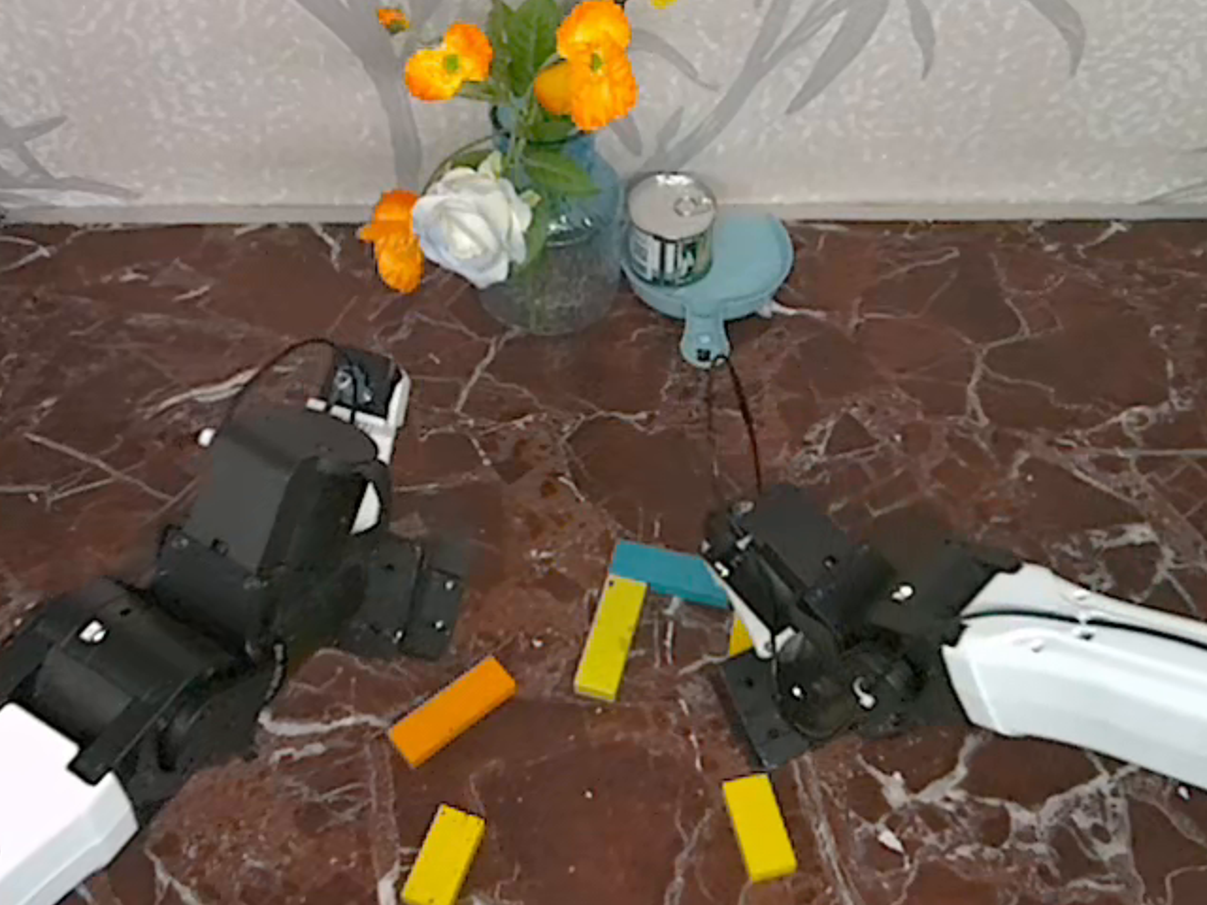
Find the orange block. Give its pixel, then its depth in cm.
(479, 694), 94.0 cm
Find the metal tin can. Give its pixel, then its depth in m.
(674, 215), 1.163 m
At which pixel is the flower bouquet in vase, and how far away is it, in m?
(529, 212), 0.848 m
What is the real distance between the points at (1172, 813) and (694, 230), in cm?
55.2
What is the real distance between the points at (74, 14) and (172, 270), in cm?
22.6
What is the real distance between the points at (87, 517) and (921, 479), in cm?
63.2
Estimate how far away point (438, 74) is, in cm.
83.6
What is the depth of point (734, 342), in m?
1.117
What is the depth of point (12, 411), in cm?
110.3
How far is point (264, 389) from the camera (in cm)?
112.1
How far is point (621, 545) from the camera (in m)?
1.017
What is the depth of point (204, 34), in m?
1.126
